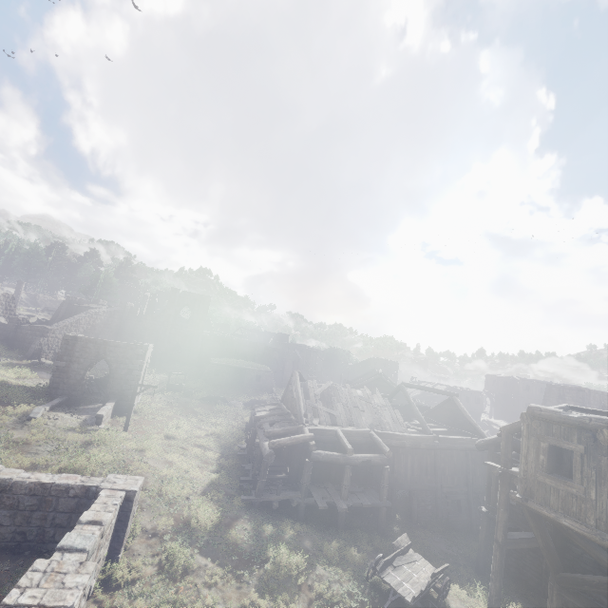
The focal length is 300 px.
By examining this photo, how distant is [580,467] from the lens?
355 inches

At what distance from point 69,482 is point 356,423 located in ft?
51.1

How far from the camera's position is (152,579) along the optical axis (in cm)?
1016

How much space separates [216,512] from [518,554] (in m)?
15.8

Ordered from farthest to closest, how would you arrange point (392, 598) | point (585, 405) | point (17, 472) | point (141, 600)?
point (585, 405) > point (392, 598) > point (17, 472) > point (141, 600)

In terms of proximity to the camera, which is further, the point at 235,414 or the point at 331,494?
the point at 235,414

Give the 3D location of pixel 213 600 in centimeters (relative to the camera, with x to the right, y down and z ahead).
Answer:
(-293, 960, 983)

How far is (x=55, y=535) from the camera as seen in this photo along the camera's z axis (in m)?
10.3

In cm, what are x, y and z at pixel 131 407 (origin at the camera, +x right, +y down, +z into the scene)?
(-1199, 717, 2114)

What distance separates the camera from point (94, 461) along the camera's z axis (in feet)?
48.2

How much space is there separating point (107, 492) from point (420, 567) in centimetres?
1283

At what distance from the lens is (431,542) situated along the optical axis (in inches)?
681

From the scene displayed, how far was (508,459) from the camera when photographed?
13.1 meters

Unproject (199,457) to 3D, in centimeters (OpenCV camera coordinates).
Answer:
(-709, 1036, 2053)

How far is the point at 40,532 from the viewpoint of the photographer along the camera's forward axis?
10.2 meters

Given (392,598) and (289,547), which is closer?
(392,598)

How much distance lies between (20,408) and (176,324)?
27.9m

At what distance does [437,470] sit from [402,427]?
3292mm

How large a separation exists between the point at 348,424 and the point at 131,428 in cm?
1574

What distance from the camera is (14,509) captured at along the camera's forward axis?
10.1m

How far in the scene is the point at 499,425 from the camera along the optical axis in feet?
137

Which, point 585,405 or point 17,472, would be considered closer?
point 17,472

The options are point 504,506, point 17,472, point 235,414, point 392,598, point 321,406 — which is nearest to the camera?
point 17,472
